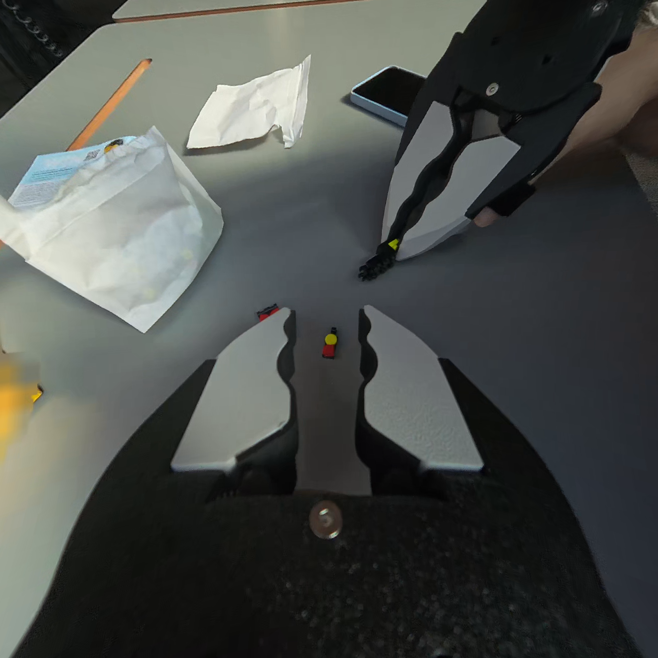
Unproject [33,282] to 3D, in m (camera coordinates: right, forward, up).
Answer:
(-0.266, 0.249, 0.042)

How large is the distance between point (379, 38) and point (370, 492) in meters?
0.555

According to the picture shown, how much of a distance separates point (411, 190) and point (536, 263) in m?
0.109

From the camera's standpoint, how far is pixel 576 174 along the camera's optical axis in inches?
9.46

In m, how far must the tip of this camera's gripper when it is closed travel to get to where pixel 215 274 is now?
0.135

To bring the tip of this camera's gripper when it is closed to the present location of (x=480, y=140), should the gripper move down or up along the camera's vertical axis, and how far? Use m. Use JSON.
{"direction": "up", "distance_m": 0.100}

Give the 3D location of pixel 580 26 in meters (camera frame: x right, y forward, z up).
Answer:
(0.115, 0.126, 0.138)

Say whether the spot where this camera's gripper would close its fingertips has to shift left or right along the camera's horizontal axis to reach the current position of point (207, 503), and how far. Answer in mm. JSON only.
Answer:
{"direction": "left", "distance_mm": 24}

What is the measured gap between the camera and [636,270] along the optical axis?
19.5 centimetres

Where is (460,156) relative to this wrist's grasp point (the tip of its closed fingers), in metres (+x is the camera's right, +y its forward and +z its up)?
(0.080, 0.024, 0.096)

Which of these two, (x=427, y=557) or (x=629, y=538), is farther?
(x=629, y=538)

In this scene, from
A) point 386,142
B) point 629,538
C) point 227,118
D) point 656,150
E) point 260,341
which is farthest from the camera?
point 227,118

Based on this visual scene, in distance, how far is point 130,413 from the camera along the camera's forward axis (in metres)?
0.187

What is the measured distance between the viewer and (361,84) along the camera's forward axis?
322 mm

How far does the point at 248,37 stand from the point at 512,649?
25.77 inches

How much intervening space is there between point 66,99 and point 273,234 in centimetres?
44.6

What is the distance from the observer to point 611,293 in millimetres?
189

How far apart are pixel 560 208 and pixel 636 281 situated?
78 millimetres

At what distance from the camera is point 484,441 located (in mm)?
67

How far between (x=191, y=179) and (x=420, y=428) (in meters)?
0.253

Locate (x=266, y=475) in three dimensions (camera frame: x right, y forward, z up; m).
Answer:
(-0.014, 0.060, -0.032)

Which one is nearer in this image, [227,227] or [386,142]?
[227,227]

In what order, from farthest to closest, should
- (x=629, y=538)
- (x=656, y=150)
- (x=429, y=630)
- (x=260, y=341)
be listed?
(x=656, y=150) → (x=629, y=538) → (x=260, y=341) → (x=429, y=630)

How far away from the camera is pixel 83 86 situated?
41.7cm

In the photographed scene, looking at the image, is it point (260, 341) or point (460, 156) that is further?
point (460, 156)

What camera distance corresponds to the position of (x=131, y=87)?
399 mm

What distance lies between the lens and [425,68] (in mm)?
343
